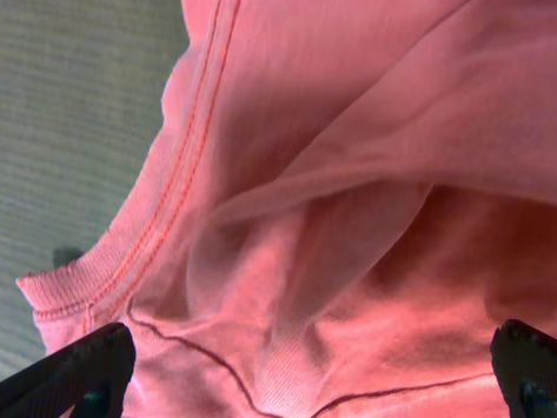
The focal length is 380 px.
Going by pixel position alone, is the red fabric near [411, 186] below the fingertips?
No.
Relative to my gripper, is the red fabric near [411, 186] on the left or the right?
Right.
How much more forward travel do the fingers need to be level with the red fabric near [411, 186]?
Around 25 millimetres.
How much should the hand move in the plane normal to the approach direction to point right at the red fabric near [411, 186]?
Right: 28 millimetres; up: 31 millimetres.
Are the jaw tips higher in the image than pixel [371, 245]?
No.
